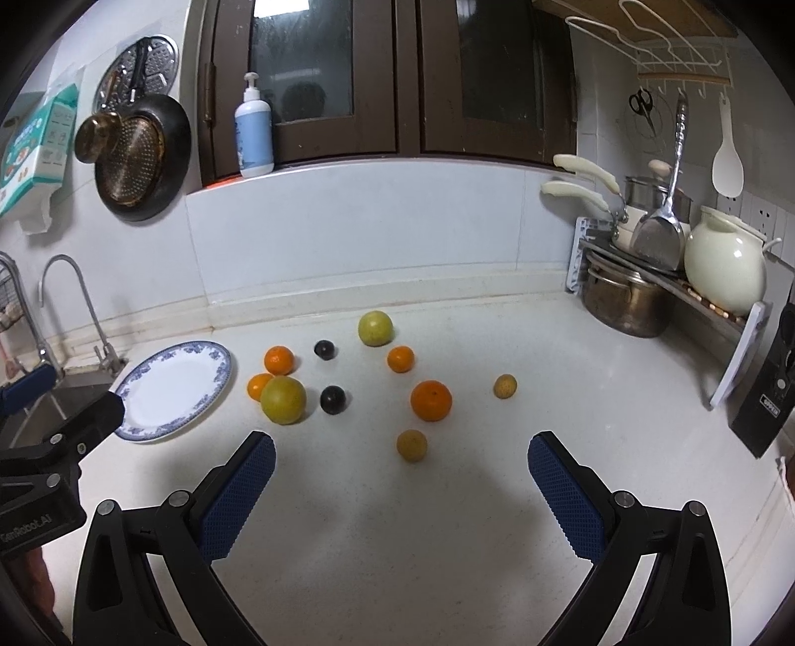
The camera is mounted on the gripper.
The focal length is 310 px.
**Question:** If only the right half of the picture were kept, would the steel pot at (616, 294) be cropped out?
**Answer:** no

**Question:** If this image were projected onto a see-through screen, is the steel pot at (616, 294) on the right or left for viewers behind the screen?
**Answer:** left

